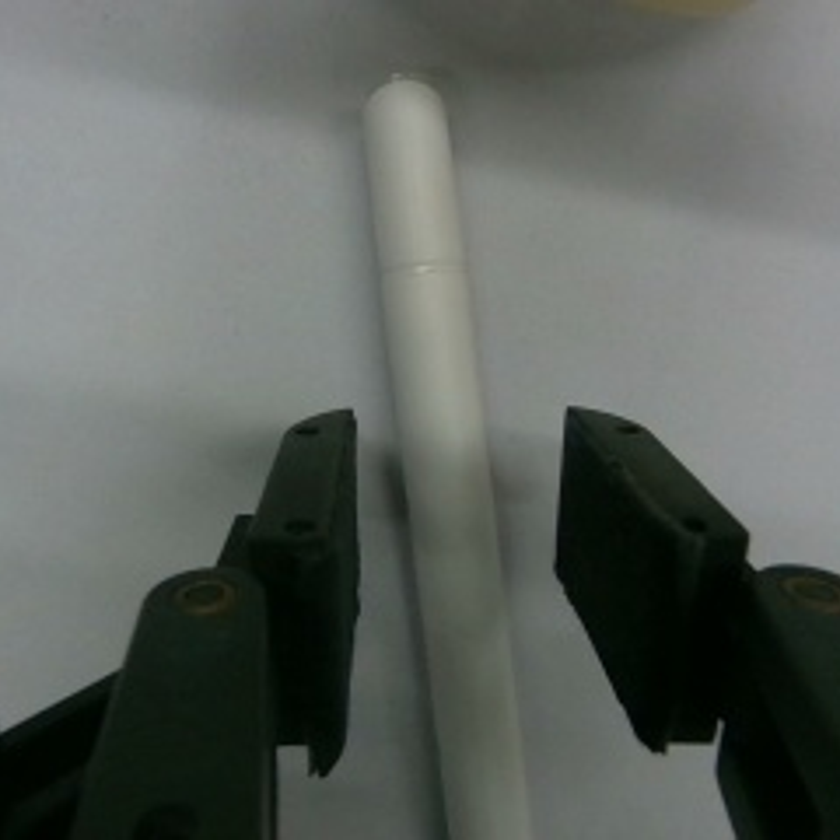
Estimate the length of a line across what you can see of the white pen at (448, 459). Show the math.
True size ≈ 1.4 cm
Opposite edges: (399, 465), (489, 455)
Size in the image = √((489 − 399)² + (465 − 455)²) = 91 px
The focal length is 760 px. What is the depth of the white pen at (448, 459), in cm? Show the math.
Distance from the camera = focal length × true size ÷ size in the image = 760 × 1.4 ÷ 91 = 11.7 cm
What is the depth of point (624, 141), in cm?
12.2
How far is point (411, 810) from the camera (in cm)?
12.1
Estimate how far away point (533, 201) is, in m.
0.121
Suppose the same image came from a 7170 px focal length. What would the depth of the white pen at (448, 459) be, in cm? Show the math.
Distance from the camera = focal length × true size ÷ size in the image = 7170 × 1.4 ÷ 91 = 110.3 cm
